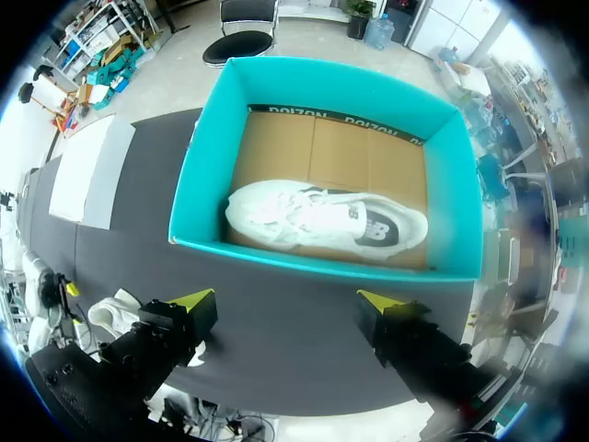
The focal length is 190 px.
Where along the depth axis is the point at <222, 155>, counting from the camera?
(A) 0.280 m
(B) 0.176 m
(A)
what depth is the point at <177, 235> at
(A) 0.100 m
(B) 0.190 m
(B)
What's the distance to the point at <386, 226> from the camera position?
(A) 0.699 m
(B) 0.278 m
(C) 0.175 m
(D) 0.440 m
(B)
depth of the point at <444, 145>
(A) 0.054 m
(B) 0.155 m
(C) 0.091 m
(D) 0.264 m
(D)
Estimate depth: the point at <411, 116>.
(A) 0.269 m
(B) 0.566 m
(A)
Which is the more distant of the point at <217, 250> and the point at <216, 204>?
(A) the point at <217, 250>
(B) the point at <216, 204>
(B)
